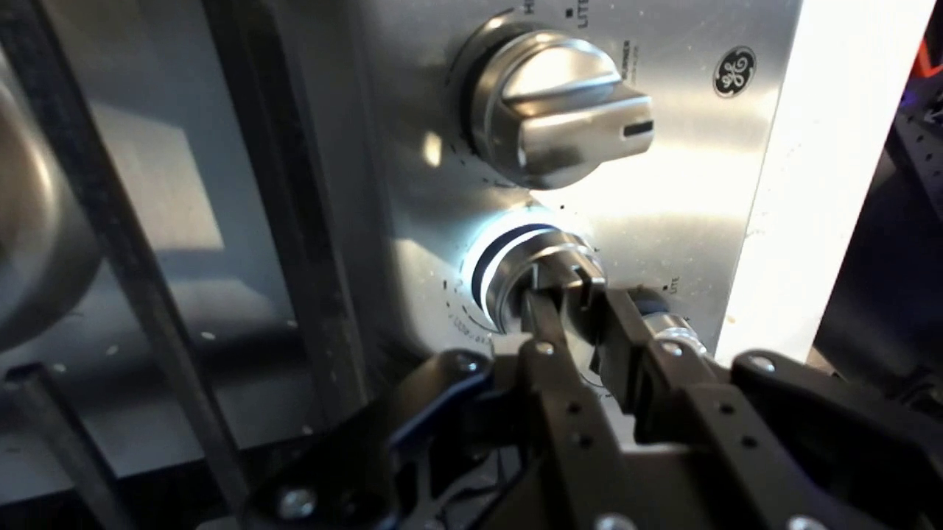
Input: open gripper how much for the neighboring knob @ (561, 118)? Tell me briefly.
Output: Maybe 4.3 cm.
